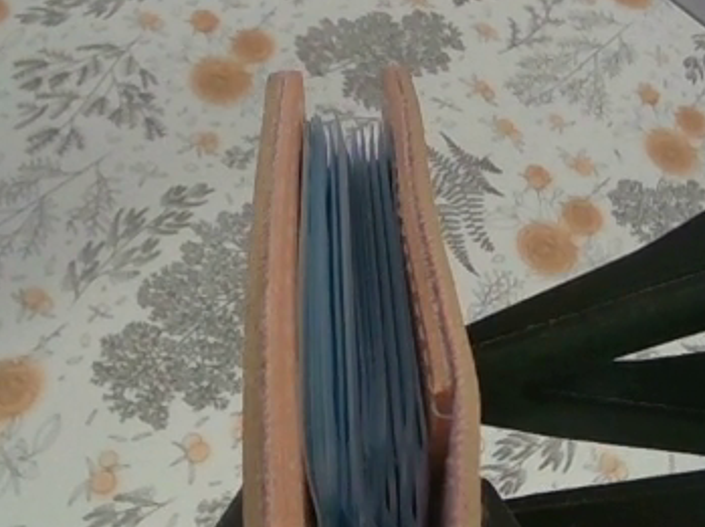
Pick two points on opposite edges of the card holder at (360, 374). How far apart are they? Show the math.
Actual size ≈ 2.0 cm
Edges: (245, 380), (473, 380)
Size in pixels = 473 - 245 = 228 px
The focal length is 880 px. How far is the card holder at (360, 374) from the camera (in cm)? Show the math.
Depth = focal length * actual size / size in pixels = 880 * 2.0 / 228 = 7.7 cm
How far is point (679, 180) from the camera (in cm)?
61.9
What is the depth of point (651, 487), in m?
0.10
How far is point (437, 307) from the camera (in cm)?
8.0
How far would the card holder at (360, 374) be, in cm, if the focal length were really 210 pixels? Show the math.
Depth = focal length * actual size / size in pixels = 210 * 2.0 / 228 = 1.8 cm
